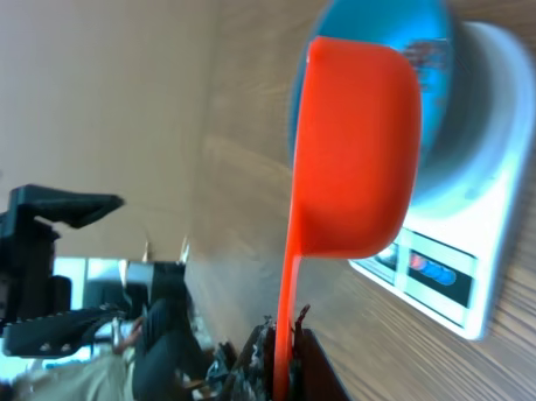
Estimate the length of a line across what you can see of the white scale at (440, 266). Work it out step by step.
True size ≈ 19.5 cm
Edges: (413, 305), (532, 57)
Size in the image = √((532 − 413)² + (305 − 57)²) = 275 px
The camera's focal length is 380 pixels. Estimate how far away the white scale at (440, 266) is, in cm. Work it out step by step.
Distance = focal length × true size / size in the image = 380 × 19.5 / 275 = 26.9 cm
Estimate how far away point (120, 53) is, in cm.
87.0
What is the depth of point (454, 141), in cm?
21.2
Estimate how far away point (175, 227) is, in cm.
105.1
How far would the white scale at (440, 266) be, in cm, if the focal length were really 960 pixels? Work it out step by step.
Distance = focal length × true size / size in the image = 960 × 19.5 / 275 = 68.1 cm
